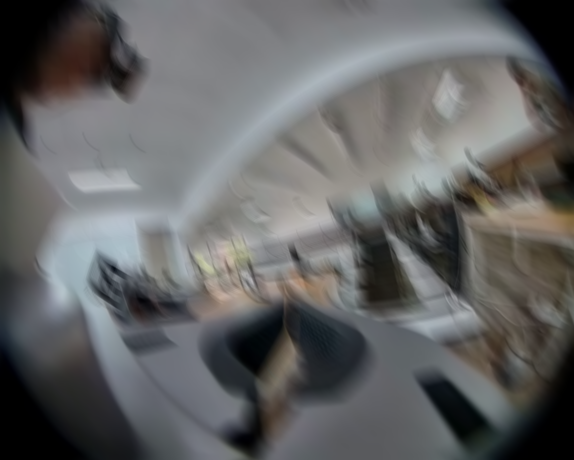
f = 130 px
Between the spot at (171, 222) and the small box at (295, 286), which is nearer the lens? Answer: the small box at (295, 286)
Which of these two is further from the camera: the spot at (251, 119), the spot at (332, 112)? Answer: the spot at (332, 112)
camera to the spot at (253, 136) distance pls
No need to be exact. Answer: approximately 1.4m
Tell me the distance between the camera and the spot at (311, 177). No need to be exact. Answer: approximately 6.4m
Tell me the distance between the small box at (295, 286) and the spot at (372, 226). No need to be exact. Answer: approximately 0.7m
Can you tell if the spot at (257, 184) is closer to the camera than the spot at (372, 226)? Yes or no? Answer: no
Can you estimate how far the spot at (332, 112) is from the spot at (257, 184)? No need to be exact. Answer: approximately 3.8m
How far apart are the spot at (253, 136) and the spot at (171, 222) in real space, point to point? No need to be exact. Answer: approximately 3.4m
